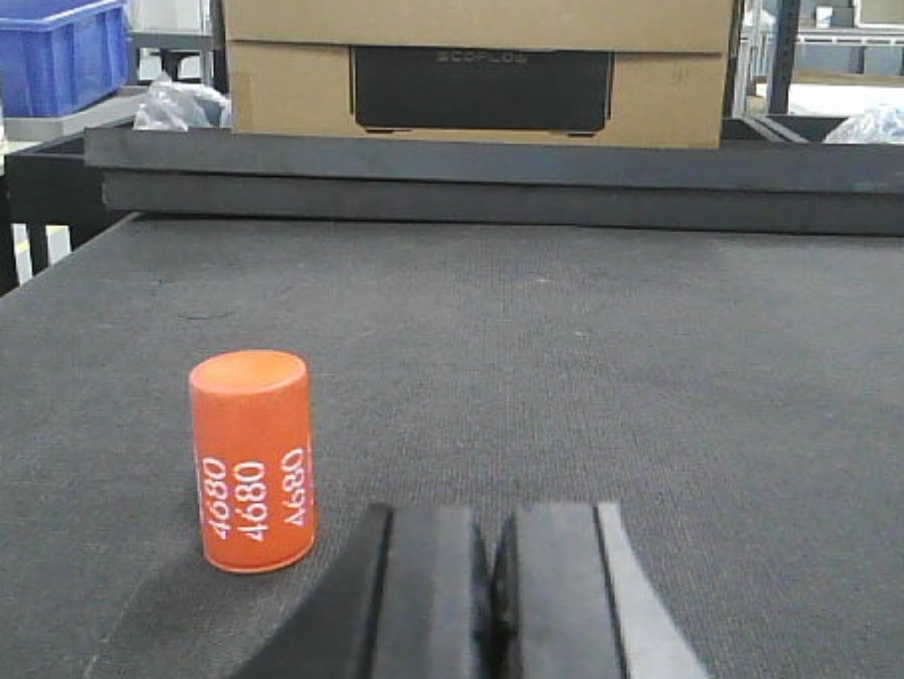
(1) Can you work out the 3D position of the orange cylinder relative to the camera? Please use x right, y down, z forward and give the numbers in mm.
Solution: (-87, 40, 373)
